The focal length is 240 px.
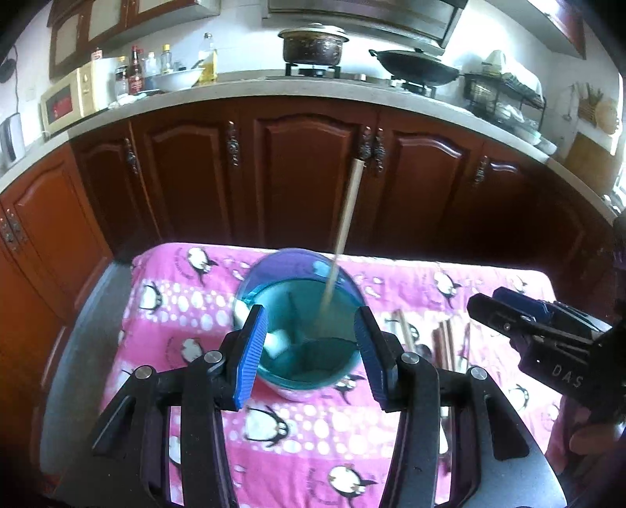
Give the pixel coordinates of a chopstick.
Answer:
(343,219)

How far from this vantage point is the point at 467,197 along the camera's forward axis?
743 mm

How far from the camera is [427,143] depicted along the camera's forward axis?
631 mm

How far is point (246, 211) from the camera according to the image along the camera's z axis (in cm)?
81.7

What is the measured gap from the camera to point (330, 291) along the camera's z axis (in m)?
0.229

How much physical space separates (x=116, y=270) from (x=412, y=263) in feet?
4.399

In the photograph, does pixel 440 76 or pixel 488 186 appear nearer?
pixel 440 76

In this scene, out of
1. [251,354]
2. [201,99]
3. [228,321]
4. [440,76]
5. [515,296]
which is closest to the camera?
[251,354]

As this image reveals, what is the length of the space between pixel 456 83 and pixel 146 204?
5.273 ft

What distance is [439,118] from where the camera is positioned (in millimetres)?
566

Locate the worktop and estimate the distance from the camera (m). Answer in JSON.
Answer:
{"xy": [188, 313], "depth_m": 0.307}

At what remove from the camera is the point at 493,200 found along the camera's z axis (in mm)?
738

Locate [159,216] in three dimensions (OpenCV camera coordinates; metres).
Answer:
(-0.597, -0.156, 0.818)

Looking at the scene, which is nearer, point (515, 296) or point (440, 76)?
point (515, 296)

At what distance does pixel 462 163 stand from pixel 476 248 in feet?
1.445

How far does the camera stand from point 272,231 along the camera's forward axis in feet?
2.884

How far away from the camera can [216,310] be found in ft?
1.037

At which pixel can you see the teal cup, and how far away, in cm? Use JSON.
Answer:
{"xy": [301, 336], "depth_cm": 23.6}

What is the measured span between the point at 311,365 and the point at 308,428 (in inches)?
3.75

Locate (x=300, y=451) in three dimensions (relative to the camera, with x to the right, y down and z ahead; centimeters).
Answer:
(-1.0, 21.6, 20.0)
